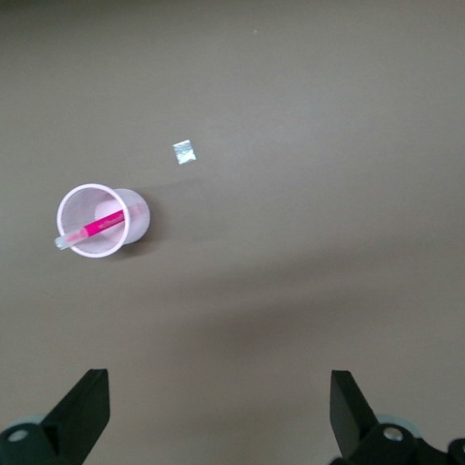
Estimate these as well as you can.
For a straight-on approach to the small pale scrap at pixel (185, 152), shift the end effector 7.5cm to the left and 14.9cm up.
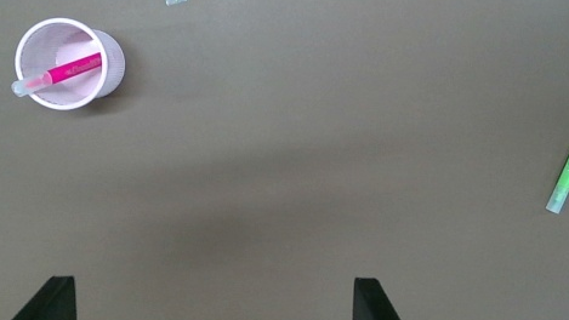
For a straight-on approach to the pink marker at pixel (61, 74), shift the end effector 18.0cm to the left and 7.1cm up.
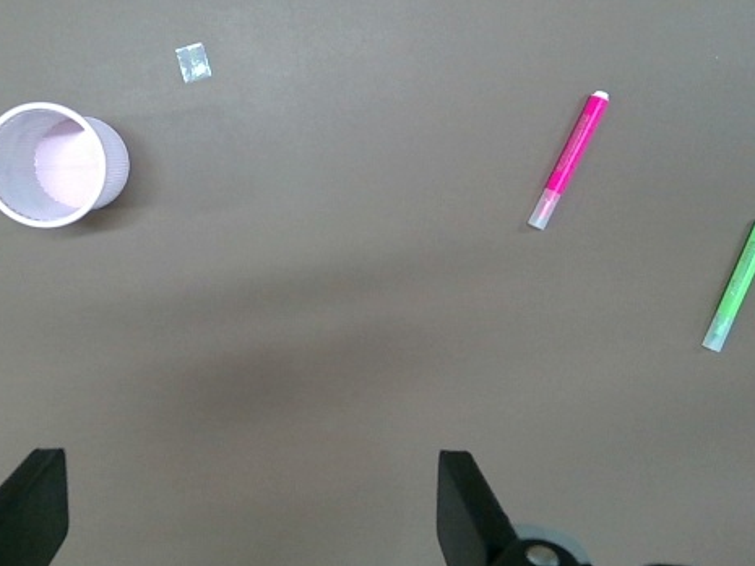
For a straight-on approach to the small pale scrap at pixel (194, 59), shift the end effector 7.6cm to the left and 17.3cm up.
